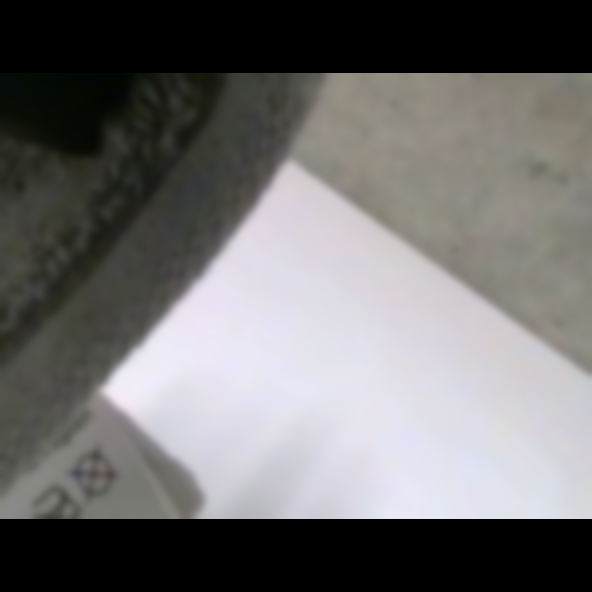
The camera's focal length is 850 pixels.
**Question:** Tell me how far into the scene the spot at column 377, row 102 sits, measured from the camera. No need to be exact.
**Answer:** 673 millimetres or so.

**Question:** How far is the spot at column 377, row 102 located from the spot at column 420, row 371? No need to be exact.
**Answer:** The distance is about 228 millimetres.

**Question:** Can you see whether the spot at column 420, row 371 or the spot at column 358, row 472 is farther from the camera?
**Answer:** The spot at column 420, row 371.

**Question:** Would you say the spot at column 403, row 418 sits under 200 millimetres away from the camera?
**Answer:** no

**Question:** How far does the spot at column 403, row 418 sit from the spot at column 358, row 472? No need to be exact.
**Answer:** ~66 millimetres

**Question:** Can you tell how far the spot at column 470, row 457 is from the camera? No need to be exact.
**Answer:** It's 533 millimetres away.

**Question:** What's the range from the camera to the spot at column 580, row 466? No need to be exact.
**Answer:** The camera is 588 millimetres from the spot at column 580, row 466.

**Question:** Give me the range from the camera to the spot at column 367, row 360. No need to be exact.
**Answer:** The spot at column 367, row 360 sits about 545 millimetres away.

